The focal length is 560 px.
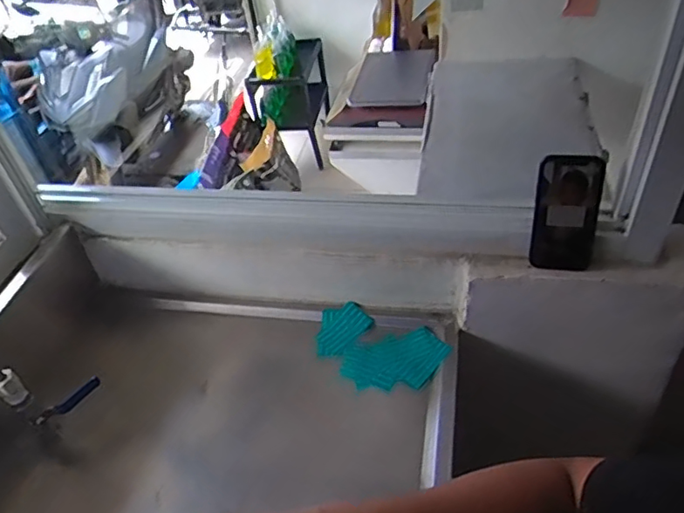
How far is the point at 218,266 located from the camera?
0.849 metres

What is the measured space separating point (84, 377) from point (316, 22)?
174.2cm

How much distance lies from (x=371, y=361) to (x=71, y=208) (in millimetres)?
508

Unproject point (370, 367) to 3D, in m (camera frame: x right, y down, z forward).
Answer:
(0.040, 0.156, 0.780)

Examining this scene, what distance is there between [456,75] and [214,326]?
761mm

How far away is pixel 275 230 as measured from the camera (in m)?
0.790

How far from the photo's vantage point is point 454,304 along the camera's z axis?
0.803 metres

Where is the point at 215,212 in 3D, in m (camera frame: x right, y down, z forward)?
(-0.184, -0.064, 0.807)

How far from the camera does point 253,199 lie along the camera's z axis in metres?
0.795

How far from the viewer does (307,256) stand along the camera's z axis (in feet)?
2.645

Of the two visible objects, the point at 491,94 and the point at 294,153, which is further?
the point at 294,153

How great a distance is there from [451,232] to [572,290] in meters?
0.169

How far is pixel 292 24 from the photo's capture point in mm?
2398

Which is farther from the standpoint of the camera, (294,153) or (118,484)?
(294,153)

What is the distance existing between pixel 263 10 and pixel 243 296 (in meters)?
1.761

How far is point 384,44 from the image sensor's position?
71.41 inches

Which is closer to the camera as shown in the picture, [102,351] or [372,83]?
[102,351]

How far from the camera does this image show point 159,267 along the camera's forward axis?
2.856ft

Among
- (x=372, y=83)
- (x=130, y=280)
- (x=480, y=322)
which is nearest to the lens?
(x=480, y=322)

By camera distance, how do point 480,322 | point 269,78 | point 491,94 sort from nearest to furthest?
point 480,322, point 491,94, point 269,78

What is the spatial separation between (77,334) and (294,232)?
1.621 feet

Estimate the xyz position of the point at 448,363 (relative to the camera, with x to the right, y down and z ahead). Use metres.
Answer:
(0.144, 0.146, 0.759)

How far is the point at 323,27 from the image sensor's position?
2263 millimetres
